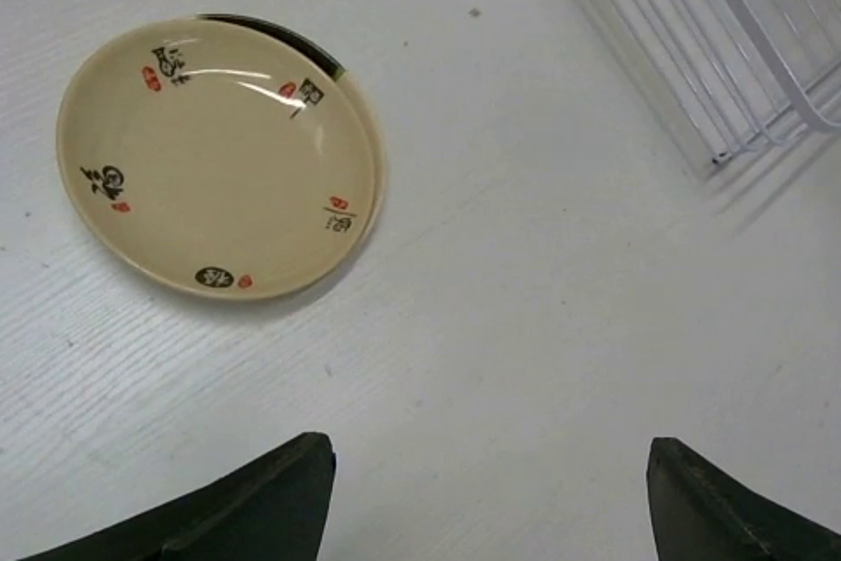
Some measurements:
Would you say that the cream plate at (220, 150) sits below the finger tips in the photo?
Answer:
no
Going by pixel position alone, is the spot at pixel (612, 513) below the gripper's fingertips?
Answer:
yes
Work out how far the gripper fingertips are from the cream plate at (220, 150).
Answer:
301 mm
